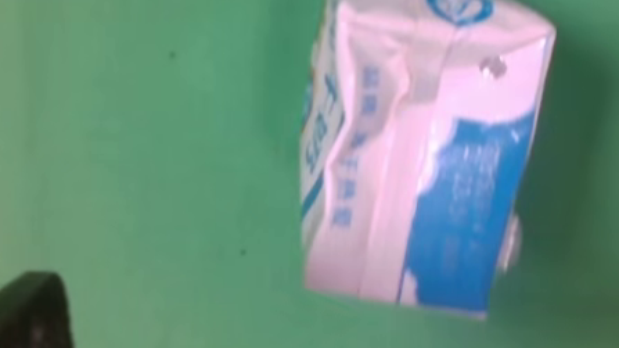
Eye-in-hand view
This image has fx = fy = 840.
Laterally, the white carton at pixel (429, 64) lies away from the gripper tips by 0.013 m right.
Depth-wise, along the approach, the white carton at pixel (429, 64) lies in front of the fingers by 0.057 m.
